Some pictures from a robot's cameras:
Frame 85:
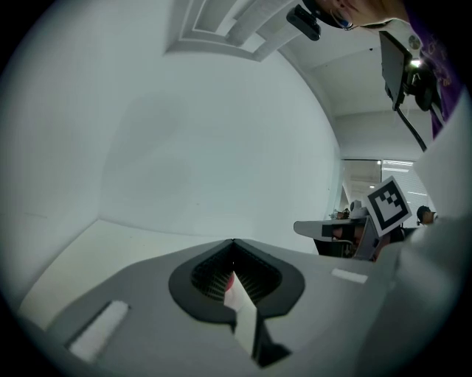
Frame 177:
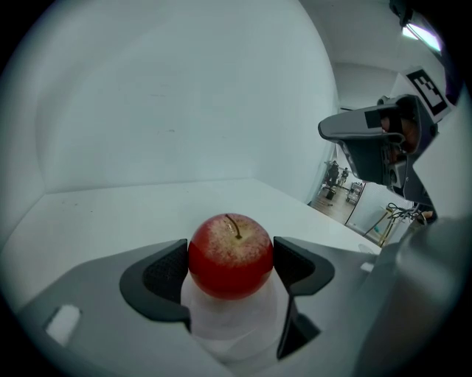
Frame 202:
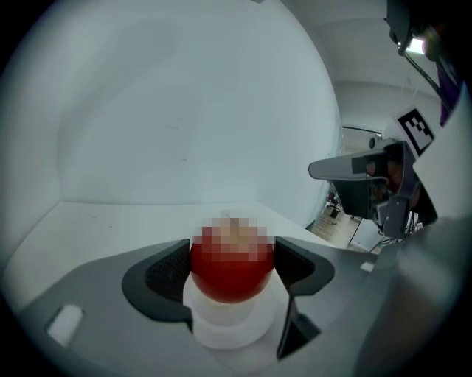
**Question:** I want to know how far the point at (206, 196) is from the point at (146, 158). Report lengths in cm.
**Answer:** 24.0 centimetres.

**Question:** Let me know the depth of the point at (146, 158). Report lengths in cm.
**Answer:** 25.9 centimetres.

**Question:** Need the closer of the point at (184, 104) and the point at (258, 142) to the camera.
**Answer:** The point at (184, 104).

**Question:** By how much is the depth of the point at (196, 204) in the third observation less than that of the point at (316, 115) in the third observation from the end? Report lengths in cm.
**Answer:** 61.1 centimetres.

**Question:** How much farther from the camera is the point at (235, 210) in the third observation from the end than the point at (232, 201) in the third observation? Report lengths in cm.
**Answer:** 8.3 centimetres.

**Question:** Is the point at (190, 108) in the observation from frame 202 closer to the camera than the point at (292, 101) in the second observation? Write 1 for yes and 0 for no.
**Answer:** 1

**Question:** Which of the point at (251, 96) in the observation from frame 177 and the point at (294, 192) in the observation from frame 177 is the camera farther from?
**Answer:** The point at (294, 192) in the observation from frame 177.

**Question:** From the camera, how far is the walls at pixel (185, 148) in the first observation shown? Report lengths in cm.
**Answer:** 42.1 centimetres.

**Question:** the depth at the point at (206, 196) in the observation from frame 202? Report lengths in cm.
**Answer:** 41.5 centimetres.

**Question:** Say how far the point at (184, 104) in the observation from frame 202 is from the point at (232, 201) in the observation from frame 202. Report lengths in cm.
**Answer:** 41.0 centimetres.

